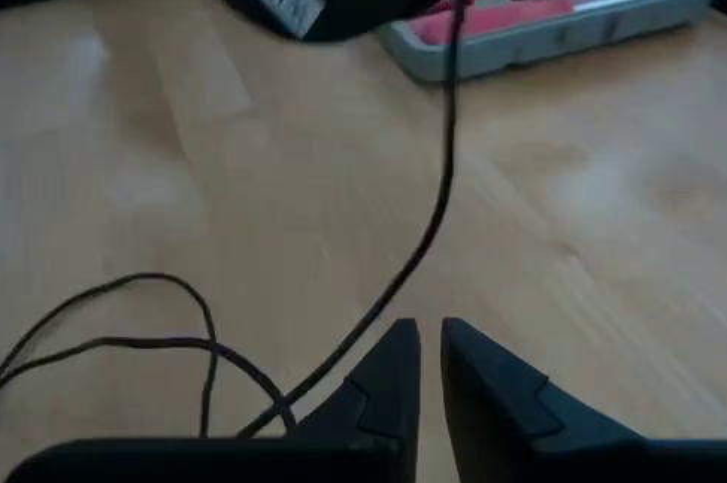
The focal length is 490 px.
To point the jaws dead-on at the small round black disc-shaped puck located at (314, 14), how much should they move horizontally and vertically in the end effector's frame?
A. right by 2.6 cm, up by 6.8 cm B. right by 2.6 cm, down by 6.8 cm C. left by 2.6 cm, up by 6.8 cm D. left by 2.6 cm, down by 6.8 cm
C
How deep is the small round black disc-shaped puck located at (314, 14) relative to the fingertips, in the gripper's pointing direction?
2.1 cm
